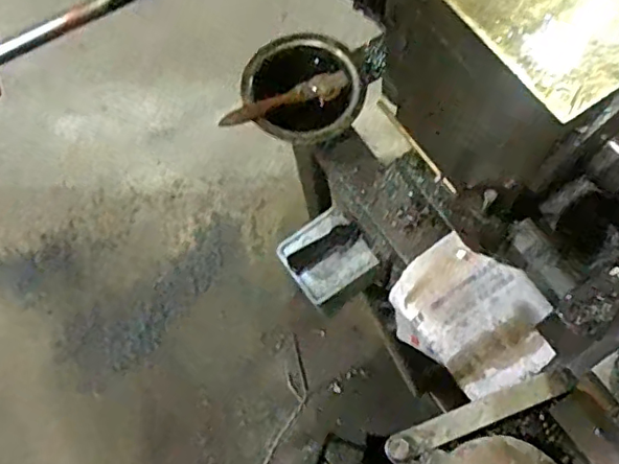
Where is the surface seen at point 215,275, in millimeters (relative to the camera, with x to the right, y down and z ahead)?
(-224, 104, 1418)

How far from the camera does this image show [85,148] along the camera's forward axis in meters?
1.515

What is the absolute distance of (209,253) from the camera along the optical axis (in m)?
1.428

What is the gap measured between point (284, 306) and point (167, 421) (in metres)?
0.359

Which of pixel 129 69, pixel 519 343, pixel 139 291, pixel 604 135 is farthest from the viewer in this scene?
pixel 129 69

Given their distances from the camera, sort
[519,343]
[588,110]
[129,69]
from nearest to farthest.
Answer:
[588,110] → [519,343] → [129,69]

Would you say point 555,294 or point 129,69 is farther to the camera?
point 129,69

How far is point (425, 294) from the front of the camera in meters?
0.630

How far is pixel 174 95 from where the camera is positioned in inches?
62.53

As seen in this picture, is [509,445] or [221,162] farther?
[221,162]

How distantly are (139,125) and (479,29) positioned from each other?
4.294 feet

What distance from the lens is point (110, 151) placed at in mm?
1516

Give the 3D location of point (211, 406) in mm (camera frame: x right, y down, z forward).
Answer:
(-218, 390, 1325)

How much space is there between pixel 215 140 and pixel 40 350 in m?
0.654

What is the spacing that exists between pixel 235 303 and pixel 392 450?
3.373 ft

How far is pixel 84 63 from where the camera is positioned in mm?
1571

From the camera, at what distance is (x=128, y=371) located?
1361 mm

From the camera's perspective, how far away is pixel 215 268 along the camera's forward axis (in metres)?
1.421

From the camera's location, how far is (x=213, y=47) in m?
1.656

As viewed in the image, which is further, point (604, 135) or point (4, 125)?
point (4, 125)

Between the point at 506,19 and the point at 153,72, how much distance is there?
1.419 meters

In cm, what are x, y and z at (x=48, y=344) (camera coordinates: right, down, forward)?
(-61.2, 26.4, 140.6)

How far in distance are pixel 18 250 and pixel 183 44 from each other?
691mm
